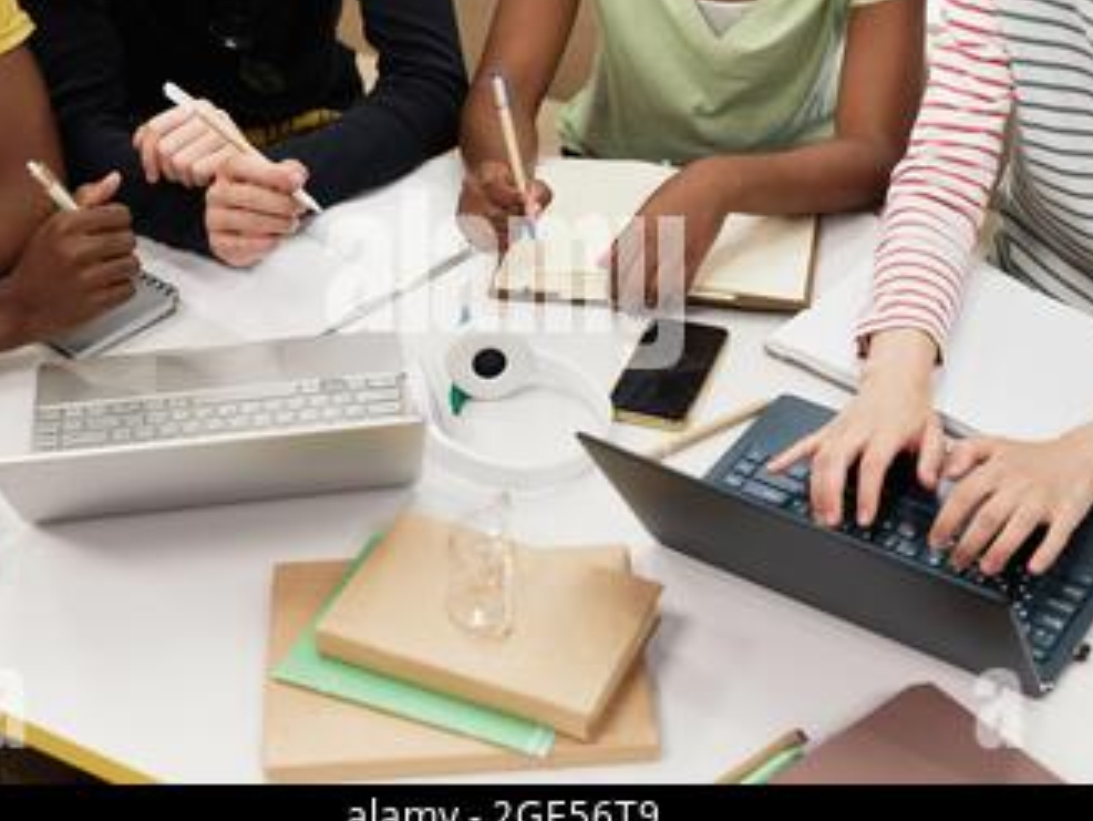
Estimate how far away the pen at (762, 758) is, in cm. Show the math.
Edges: (724, 784), (804, 731)
Physical size parallel to the image plane ≈ 5.9 cm
Size in the image = √((804 − 724)² + (784 − 731)²) = 96 px
Focal length ≈ 1510 px
Distance = focal length × physical size / size in the image = 1510 × 5.9 / 96 = 92.8 cm
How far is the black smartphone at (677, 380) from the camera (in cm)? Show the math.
Edges: (694, 321), (642, 425)
Physical size parallel to the image plane ≈ 9.4 cm
Size in the image = √((694 − 642)² + (425 − 321)²) = 116 px
Distance = focal length × physical size / size in the image = 1510 × 9.4 / 116 = 122.4 cm
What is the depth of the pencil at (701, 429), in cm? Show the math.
Edges: (646, 457), (773, 400)
Physical size parallel to the image plane ≈ 10.7 cm
Size in the image = √((773 − 646)² + (457 − 400)²) = 139 px
Distance = focal length × physical size / size in the image = 1510 × 10.7 / 139 = 116.2 cm
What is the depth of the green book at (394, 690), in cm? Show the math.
Edges: (364, 547), (547, 755)
Physical size parallel to the image plane ≈ 17.5 cm
Size in the image = √((547 − 364)² + (755 − 547)²) = 277 px
Distance = focal length × physical size / size in the image = 1510 × 17.5 / 277 = 95.4 cm
